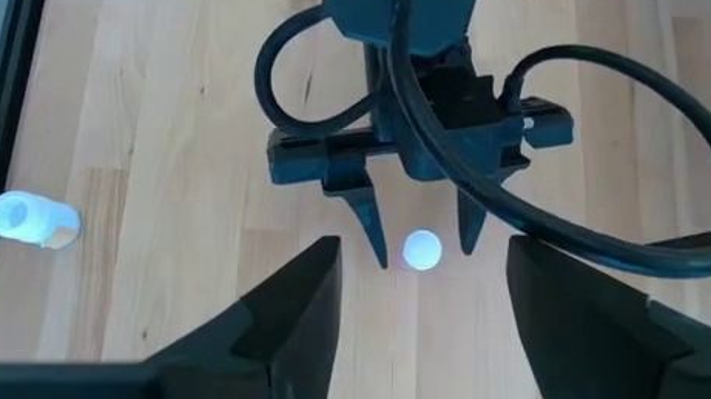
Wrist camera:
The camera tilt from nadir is 11 deg.
